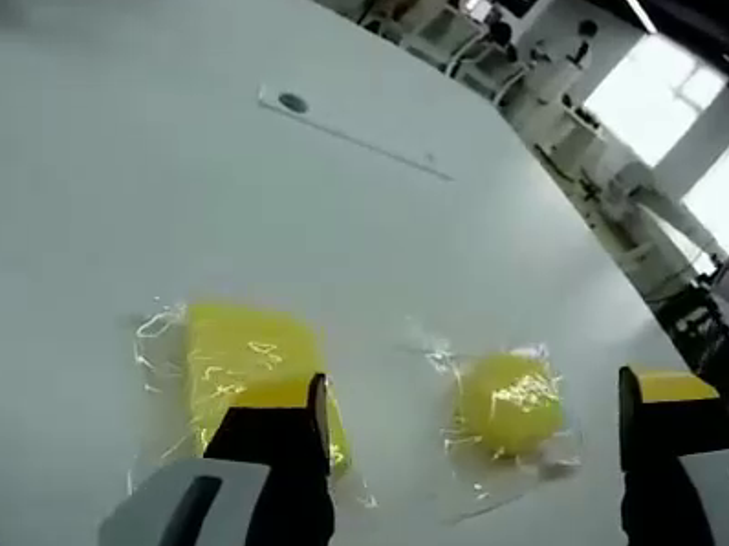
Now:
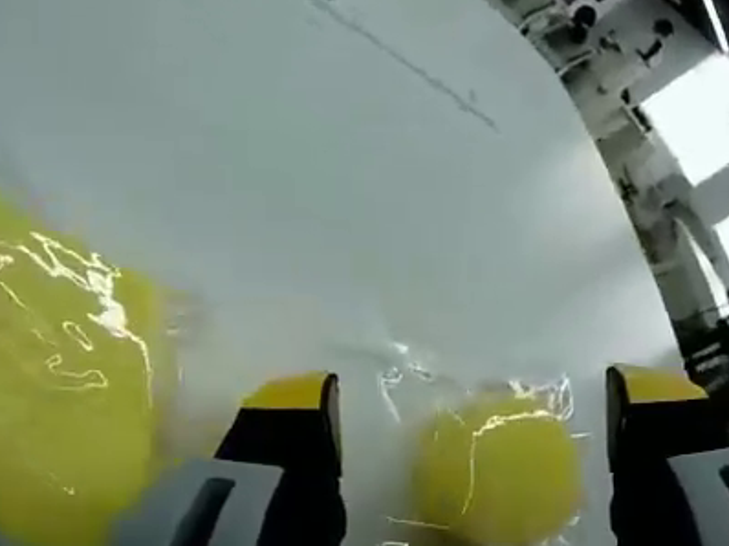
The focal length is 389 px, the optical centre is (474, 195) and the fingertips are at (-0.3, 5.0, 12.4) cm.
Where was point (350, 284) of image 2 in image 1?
[392, 307]
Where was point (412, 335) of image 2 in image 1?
[437, 329]
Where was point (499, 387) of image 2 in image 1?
[496, 353]
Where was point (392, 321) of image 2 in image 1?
[422, 323]
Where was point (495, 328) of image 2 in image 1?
[489, 318]
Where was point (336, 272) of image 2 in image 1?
[381, 301]
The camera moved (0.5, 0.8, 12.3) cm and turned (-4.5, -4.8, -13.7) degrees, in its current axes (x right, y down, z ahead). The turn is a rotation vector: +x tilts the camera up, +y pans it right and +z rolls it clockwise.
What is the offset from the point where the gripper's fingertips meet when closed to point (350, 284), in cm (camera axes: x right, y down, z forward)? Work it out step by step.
In image 1: (392, 307)
Lens distortion: small
Corrected for the turn = (392, 307) rotated by (4.5, 4.8, 13.7) degrees = (407, 255)
Shift in x = 407 − 350 = 57 px
Pixels from centre = 407 − 474 = -67 px
Depth = (focal length × move right − pixels from centre × move ahead) / shift = (389 × 0.5 − (-67) × 12.3) / 57 = (194.5 − (-824.1)) / 57 = 1018.6 / 57 = 17.9 cm
Right of the camera ≈ -6.0 cm
Down from the camera ≈ 4.3 cm
Offset = (right, down, depth) − fingertips = (-6.0, 4.3, 17.9) − (-0.3, 5.0, 12.4) = (-5.7, -0.7, 5.5) cm
Between the fingers? no
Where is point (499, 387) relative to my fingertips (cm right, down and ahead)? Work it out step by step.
In image 1: (496, 353)
Lens distortion: noticeable, but triangulation still works here
Corrected for the turn = (496, 353) rotated by (4.5, 4.8, 13.7) degrees = (494, 324)
Shift in y = 324 − 387 = -63 px
Pixels from centre = 324 − 195 = 129 px
Depth = (focal length × move down − pixels from centre × move ahead) / shift = (389 × 0.8 − 129 × 12.3) / (-63) = (311.2 − 1586.7) / (-63) = -1275.5 / (-63) = 20.2 cm
Right of the camera ≈ 1.4 cm
Down from the camera ≈ 10.9 cm
Offset = (right, down, depth) − fingertips = (1.4, 10.9, 20.2) − (-0.3, 5.0, 12.4) = (1.7, 5.9, 7.8) cm
Between the fingers? no
